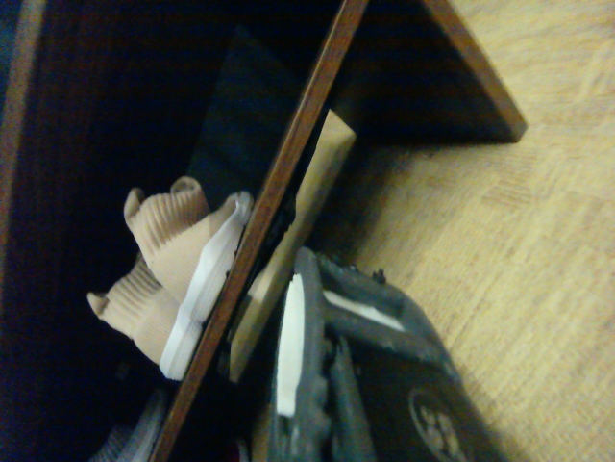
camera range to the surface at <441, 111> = 19.5 cm
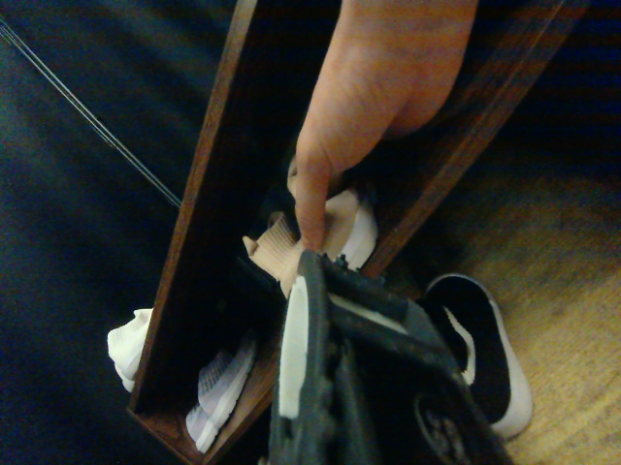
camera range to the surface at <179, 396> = 37.5 cm
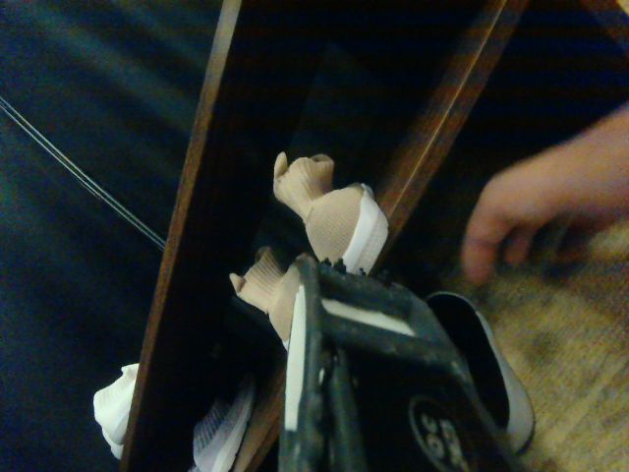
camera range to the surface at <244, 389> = 35.9 cm
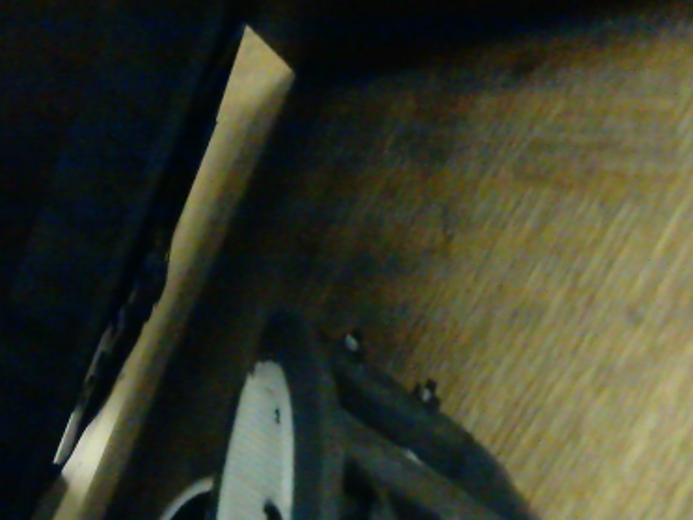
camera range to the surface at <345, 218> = 16.9 cm
